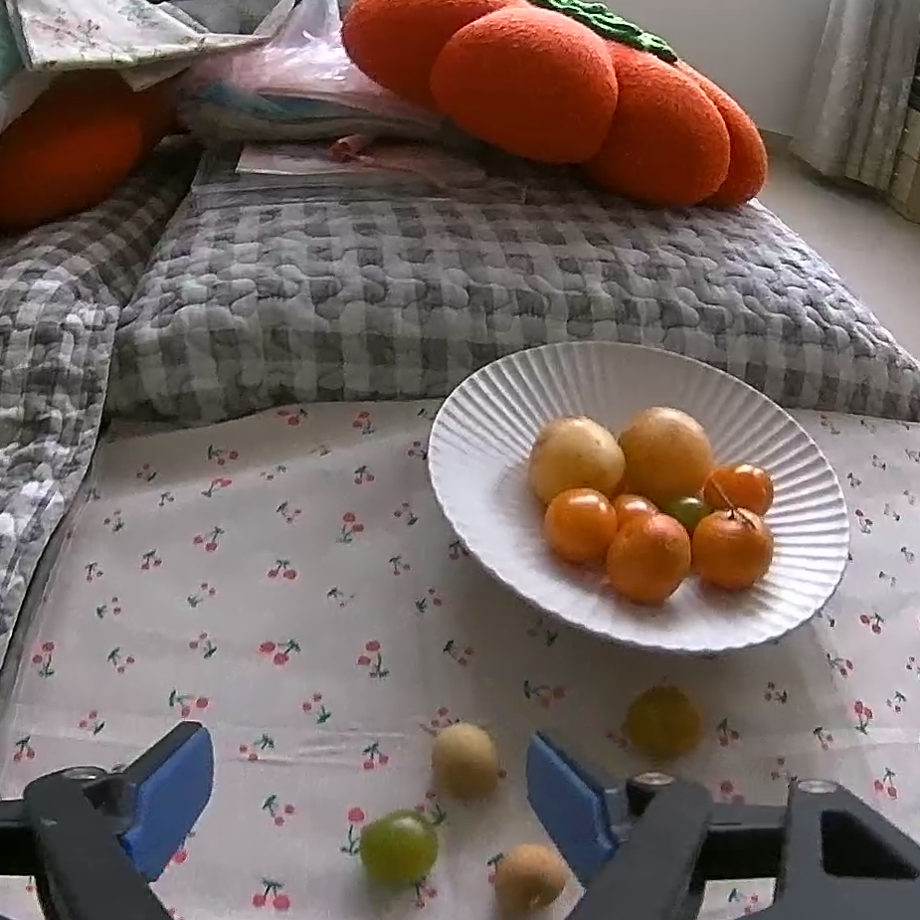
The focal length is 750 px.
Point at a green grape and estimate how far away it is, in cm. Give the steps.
Position in the image: (398, 847)
Opposite edges: (360, 859), (440, 840)
Size in pixels = √((440 − 360)² + (859 − 840)²) = 82 px
Physical size ≈ 2.9 cm
Distance from the camera = focal length × physical size / size in pixels = 750 × 2.9 / 82 = 26.5 cm
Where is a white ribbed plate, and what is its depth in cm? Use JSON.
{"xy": [482, 448], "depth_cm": 36.1}
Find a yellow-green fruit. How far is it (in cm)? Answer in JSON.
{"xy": [661, 721], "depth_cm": 27.5}
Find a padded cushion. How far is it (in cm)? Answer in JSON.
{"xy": [492, 288], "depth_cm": 41.2}
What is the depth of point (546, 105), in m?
0.41
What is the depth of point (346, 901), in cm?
25.3
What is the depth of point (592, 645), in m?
0.32
